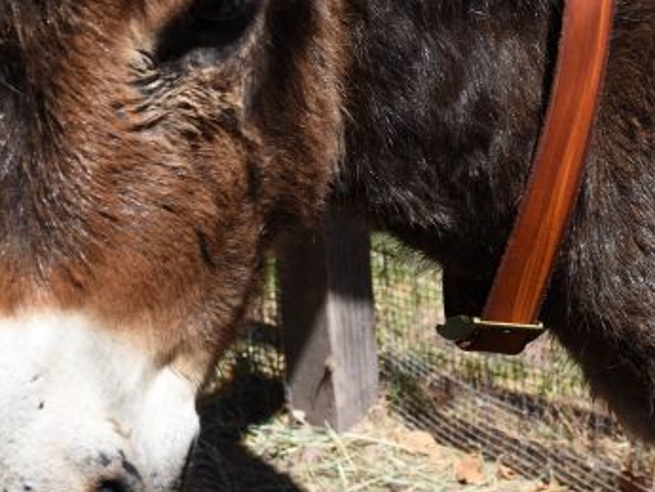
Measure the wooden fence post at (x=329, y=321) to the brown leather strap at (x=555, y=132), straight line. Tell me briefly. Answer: Roughly 799 mm in a straight line.
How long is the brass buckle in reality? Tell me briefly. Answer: About 57 mm, I think.
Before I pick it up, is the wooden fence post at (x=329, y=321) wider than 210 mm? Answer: No.
